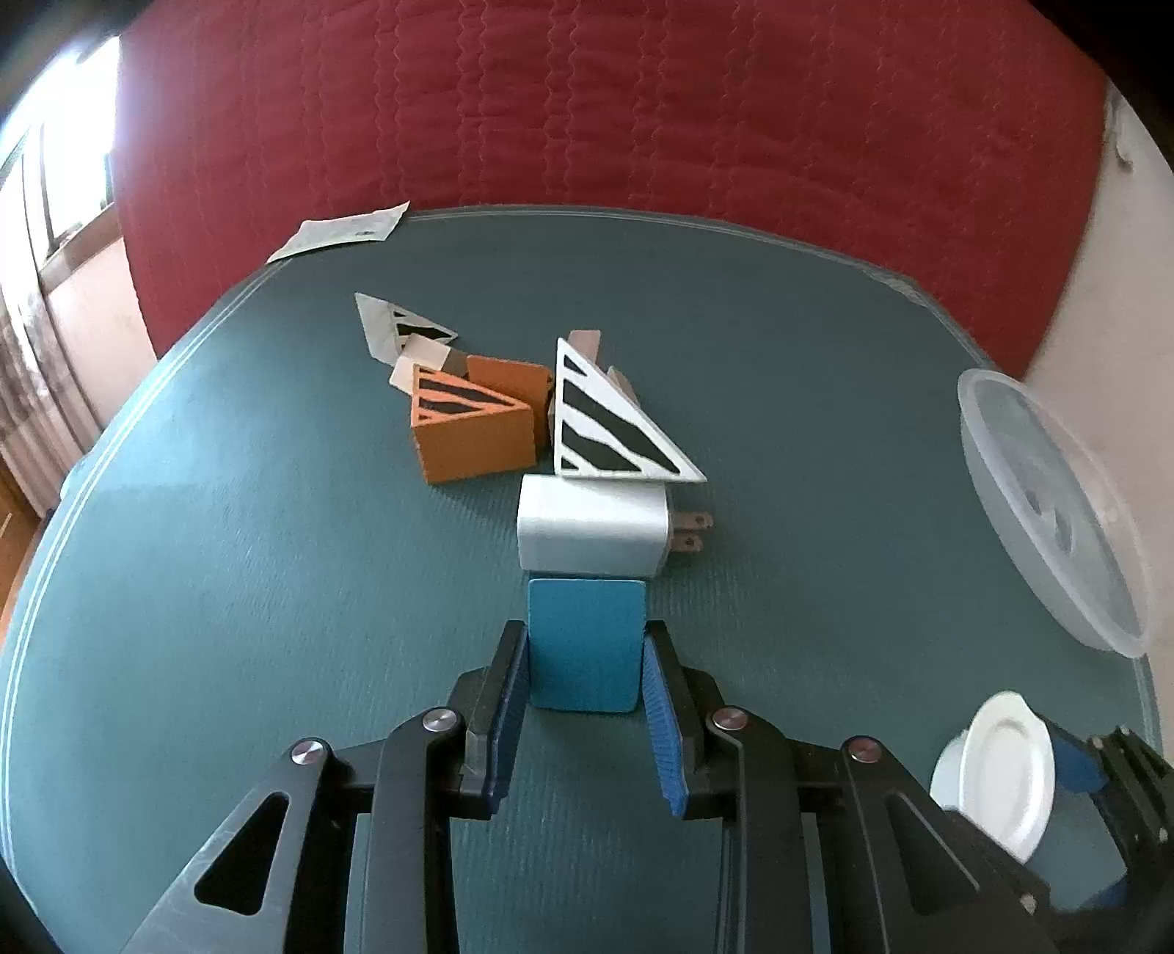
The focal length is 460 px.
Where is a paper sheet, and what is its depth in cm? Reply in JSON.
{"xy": [373, 227], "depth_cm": 35.1}
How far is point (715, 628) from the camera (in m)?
0.135
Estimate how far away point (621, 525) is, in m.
0.122
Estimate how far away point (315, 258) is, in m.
0.321
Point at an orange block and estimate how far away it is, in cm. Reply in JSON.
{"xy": [467, 428], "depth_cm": 14.7}
